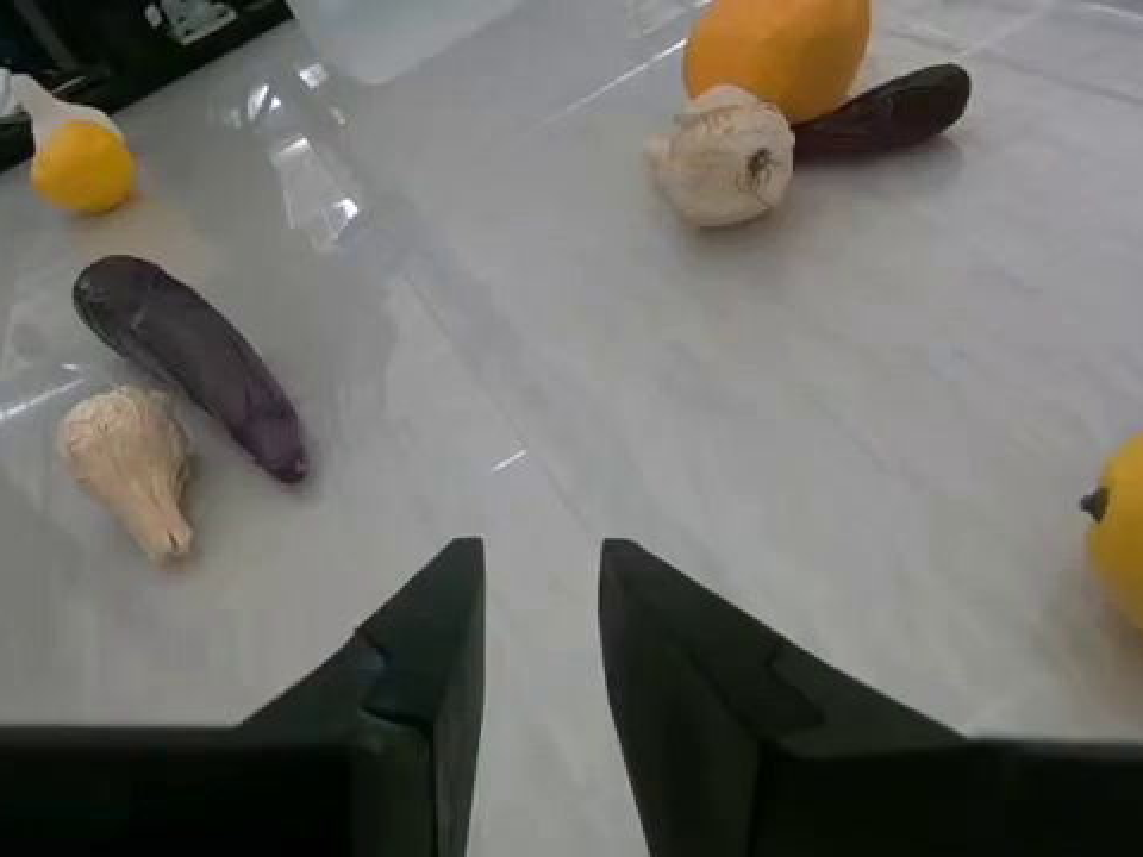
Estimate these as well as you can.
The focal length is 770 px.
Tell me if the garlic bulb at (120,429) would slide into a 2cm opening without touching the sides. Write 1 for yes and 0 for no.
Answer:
0
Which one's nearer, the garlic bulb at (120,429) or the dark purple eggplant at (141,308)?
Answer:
The garlic bulb.
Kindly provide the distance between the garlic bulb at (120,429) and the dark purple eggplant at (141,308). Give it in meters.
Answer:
0.066m.
